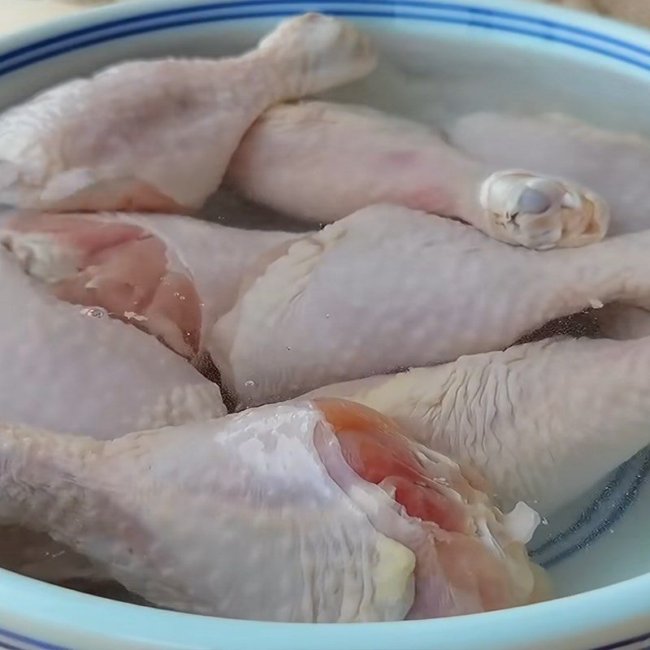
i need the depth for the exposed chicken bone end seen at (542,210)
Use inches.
Its depth is about 13.8 in.

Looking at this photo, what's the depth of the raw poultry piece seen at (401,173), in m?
0.382 m from the camera.

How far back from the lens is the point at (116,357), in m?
It's roughly 0.325 m from the lens.

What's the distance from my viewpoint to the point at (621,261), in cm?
I'd estimate 34.7 cm.

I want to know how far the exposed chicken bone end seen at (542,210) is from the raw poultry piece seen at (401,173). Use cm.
Estimated: 4.7 cm.

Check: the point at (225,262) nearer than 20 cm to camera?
no

